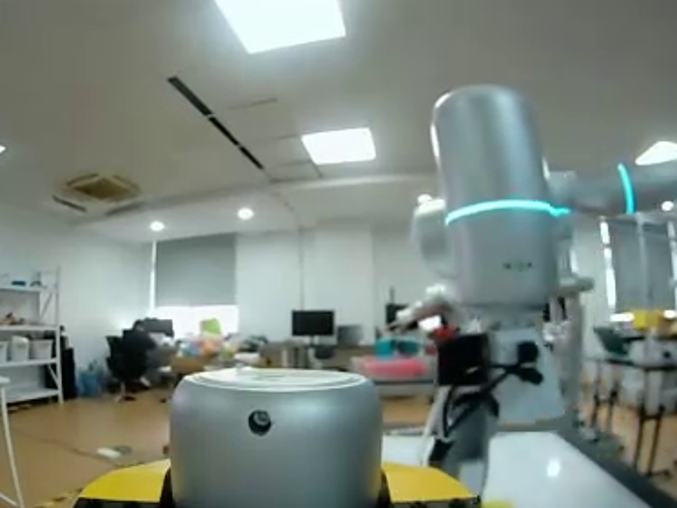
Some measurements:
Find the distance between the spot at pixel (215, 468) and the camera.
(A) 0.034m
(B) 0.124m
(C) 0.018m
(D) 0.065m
(D) 0.065m
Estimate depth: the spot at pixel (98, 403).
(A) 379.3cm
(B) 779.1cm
(A) 379.3cm
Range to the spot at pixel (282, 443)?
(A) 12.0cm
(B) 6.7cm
(B) 6.7cm
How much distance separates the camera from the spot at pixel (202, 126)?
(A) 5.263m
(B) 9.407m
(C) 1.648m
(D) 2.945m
(D) 2.945m
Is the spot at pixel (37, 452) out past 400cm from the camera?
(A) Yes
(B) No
(B) No
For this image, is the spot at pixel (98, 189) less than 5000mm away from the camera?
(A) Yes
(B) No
(A) Yes
